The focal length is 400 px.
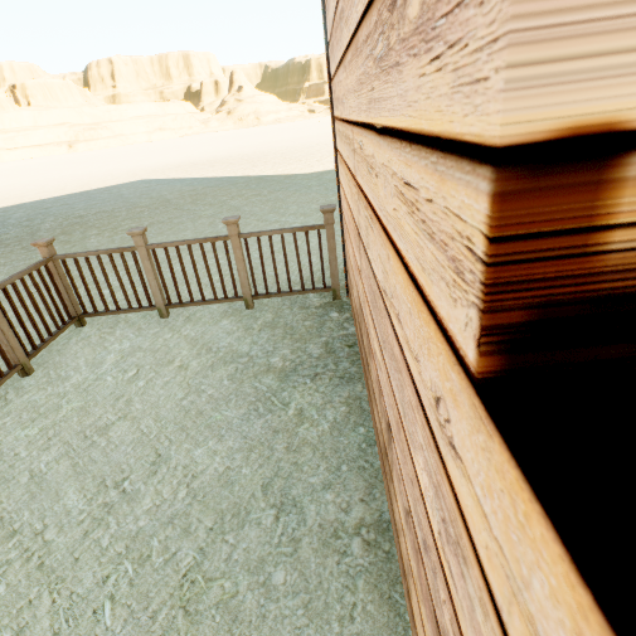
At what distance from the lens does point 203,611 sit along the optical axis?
174cm

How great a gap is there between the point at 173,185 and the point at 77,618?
642 inches

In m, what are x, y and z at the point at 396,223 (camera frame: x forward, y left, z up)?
(1.02, -0.20, 0.23)

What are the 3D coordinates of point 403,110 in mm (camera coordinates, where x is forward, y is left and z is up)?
(810, -168, 407)

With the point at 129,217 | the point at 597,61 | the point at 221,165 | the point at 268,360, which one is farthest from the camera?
the point at 221,165

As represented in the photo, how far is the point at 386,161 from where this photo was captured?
1085mm

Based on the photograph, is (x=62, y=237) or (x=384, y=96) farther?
(x=62, y=237)

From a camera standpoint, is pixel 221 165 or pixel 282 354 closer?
pixel 282 354

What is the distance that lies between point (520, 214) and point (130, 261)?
7.47 meters

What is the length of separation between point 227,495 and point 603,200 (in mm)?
2349

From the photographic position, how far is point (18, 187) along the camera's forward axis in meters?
24.4

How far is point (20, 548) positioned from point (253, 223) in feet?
23.4

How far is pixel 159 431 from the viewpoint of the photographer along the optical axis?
2.88m

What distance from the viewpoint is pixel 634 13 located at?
354 mm

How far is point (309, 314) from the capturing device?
4.33 m

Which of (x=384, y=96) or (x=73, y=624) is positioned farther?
(x=73, y=624)

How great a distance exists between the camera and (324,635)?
1606 millimetres

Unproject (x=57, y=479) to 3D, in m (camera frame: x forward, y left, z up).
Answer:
(2.56, 1.69, -1.05)

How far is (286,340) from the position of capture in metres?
3.86

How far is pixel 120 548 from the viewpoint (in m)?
2.07

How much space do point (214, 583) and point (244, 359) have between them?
2.00 m

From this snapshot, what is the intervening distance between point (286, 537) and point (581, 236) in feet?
6.70

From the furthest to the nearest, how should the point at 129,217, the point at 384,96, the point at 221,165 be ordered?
the point at 221,165
the point at 129,217
the point at 384,96
